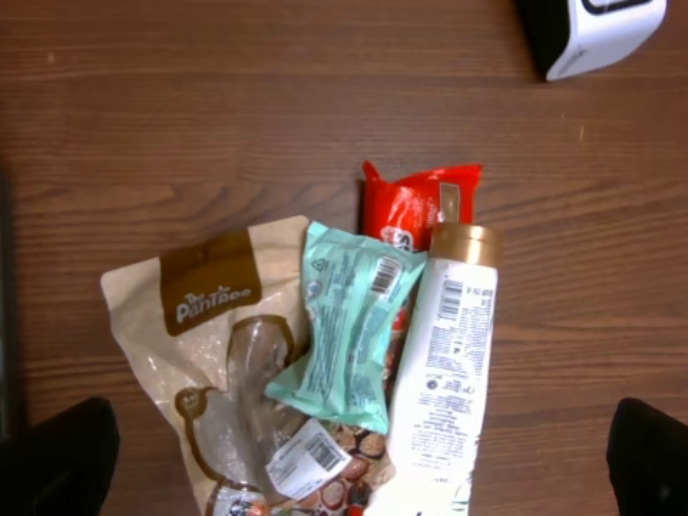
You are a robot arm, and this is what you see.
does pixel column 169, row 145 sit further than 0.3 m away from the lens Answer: yes
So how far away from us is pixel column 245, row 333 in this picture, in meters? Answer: 0.321
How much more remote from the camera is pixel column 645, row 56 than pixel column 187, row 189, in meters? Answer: 0.066
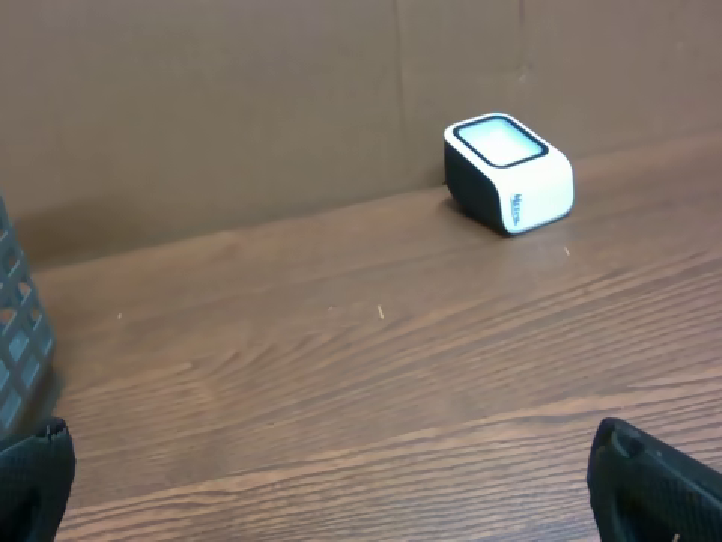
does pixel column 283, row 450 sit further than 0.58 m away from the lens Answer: no
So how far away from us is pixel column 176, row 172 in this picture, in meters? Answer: 0.579
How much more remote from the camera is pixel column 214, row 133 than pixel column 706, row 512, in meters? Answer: 0.497
